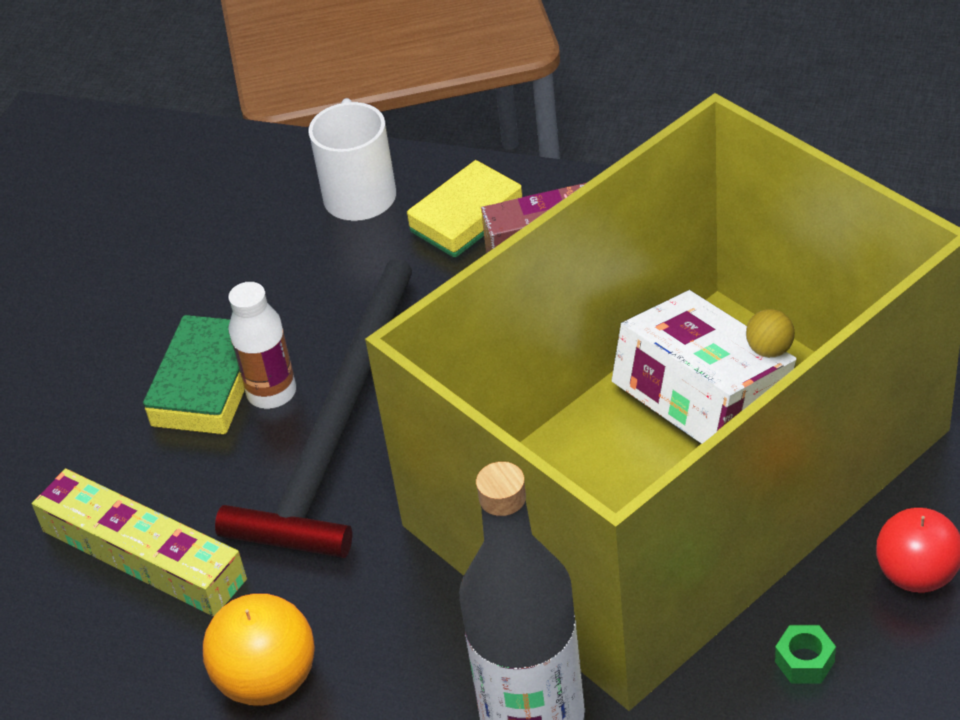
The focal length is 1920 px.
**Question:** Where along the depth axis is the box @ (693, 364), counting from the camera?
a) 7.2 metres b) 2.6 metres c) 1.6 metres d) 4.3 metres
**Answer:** c)

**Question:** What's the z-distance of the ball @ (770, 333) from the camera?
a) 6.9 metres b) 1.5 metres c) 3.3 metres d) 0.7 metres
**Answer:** b)

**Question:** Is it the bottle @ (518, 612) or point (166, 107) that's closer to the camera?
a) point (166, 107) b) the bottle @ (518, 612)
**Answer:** b)

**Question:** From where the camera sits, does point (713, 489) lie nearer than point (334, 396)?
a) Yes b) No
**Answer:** a)

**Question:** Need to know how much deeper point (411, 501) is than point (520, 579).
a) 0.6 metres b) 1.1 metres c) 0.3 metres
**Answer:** c)

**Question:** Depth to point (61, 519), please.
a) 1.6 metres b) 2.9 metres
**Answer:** a)

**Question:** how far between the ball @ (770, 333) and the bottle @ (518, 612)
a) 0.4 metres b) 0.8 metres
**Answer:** a)

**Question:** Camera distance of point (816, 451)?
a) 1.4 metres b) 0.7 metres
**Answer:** a)

